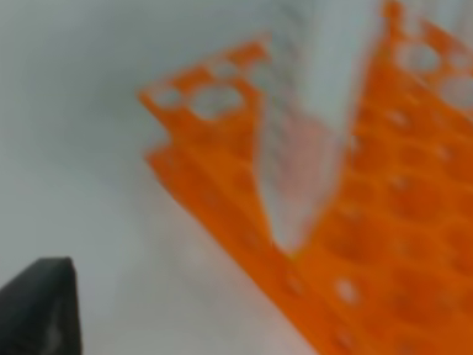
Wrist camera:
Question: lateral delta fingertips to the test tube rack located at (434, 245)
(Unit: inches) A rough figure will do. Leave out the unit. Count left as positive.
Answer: -3

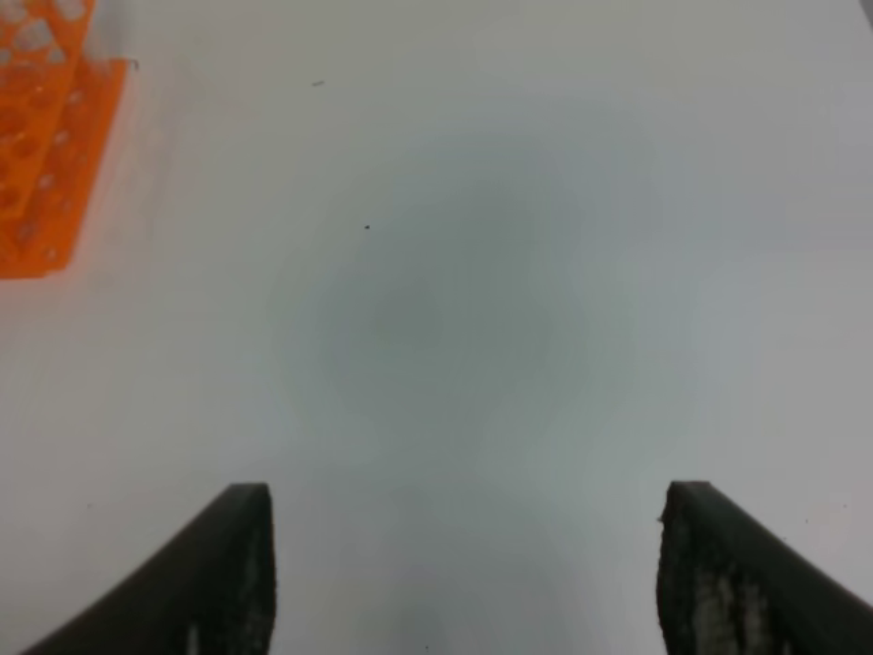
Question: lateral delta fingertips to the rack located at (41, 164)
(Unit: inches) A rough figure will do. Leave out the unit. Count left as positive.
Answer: 8

